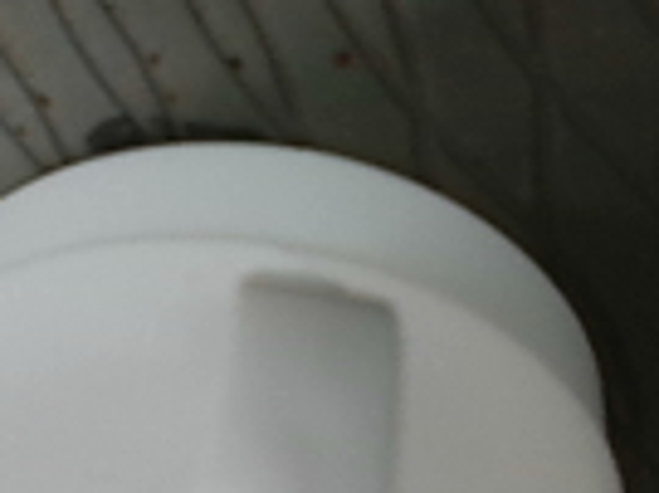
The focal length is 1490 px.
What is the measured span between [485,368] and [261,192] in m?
0.022

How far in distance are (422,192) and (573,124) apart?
0.53 inches

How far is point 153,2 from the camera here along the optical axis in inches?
4.32

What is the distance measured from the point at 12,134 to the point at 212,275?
0.076ft

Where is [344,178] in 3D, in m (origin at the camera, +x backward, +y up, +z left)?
(-0.118, 0.005, -0.001)

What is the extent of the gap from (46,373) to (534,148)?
4.1 cm

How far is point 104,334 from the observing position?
106 millimetres

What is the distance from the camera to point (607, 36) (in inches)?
4.26

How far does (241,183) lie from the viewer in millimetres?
115

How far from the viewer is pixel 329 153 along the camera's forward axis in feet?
0.390

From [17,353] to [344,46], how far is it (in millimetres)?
33

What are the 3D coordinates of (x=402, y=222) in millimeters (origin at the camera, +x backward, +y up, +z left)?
(-117, 2, -6)

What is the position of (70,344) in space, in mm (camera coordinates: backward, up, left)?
(-106, -7, 18)

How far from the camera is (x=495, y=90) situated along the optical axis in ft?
0.370

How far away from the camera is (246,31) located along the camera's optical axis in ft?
0.364

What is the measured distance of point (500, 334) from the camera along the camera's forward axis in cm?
11.6

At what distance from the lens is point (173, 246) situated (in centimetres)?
11.1
